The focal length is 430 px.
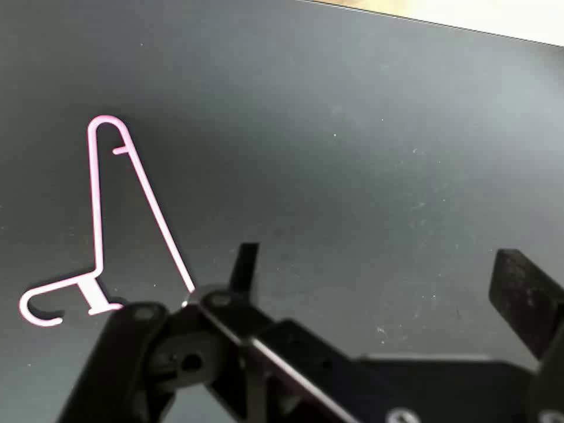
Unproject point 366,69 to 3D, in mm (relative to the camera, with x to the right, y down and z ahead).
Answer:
(87, -147, 442)

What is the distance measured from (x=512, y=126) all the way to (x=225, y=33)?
1.082 ft

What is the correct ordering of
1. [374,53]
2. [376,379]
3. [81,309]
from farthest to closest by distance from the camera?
[81,309]
[374,53]
[376,379]

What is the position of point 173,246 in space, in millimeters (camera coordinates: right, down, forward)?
(-126, 41, 506)

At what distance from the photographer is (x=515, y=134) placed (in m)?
0.486

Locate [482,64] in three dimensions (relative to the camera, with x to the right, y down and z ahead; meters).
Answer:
(0.211, -0.155, 0.449)

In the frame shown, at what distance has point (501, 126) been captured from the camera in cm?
48.0

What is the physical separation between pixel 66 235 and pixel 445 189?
0.438 metres

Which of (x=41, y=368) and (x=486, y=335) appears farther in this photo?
(x=486, y=335)

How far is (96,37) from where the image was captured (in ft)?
1.351

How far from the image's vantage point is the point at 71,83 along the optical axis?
0.427m

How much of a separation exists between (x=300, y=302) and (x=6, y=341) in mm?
360

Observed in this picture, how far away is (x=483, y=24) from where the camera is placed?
0.438m

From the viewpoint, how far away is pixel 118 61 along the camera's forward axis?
0.422 meters

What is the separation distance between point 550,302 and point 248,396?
3.59 inches

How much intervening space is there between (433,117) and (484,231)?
171 millimetres

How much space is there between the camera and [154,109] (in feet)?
1.450

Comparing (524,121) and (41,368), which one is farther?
(41,368)

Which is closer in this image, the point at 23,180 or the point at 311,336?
the point at 311,336

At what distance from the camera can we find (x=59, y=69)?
421mm

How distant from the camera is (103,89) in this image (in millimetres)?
431

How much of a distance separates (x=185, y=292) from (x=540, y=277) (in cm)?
45.3

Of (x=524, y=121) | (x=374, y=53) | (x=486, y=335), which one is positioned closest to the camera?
(x=374, y=53)
